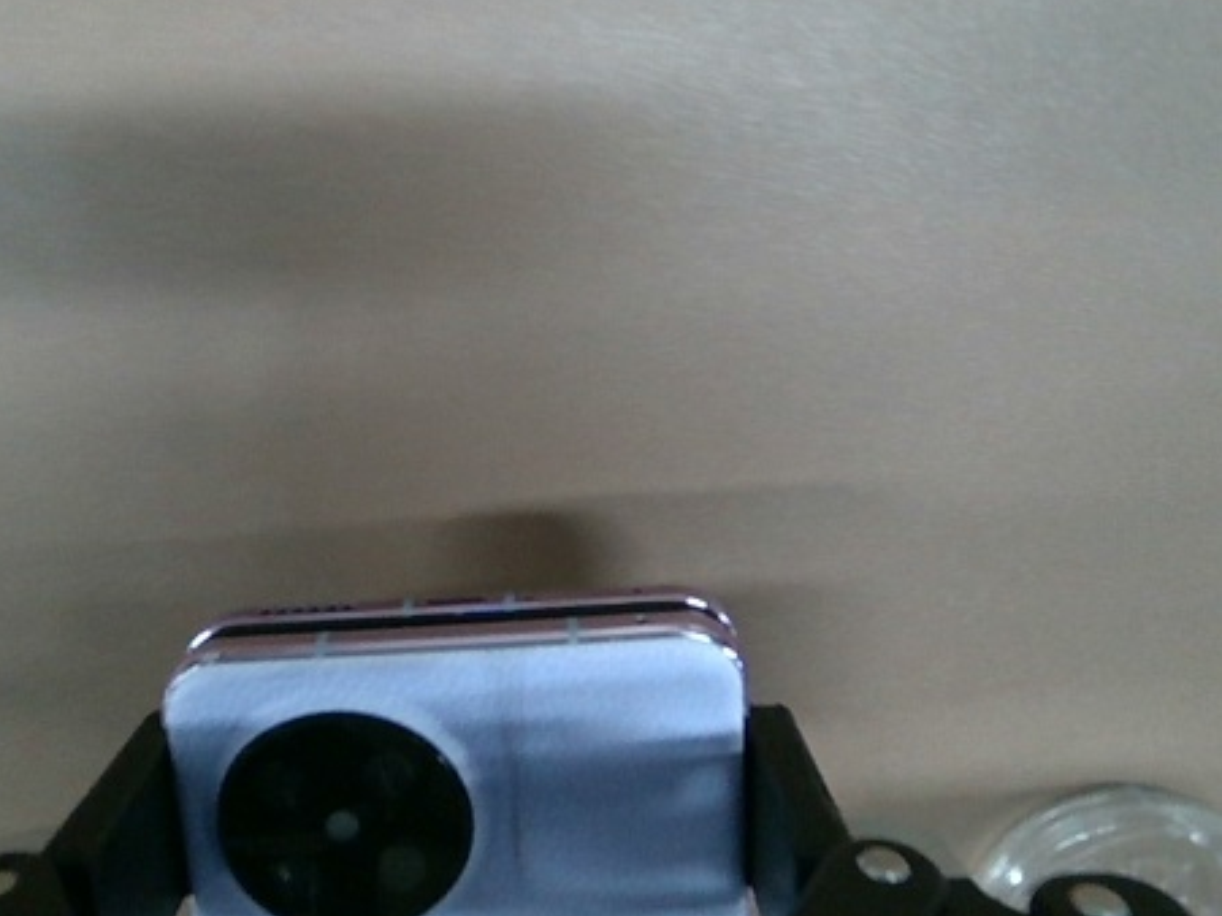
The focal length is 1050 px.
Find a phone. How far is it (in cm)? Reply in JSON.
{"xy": [461, 803], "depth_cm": 13.1}
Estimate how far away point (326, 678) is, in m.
0.130
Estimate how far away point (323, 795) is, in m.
0.130
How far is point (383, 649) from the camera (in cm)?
13.0
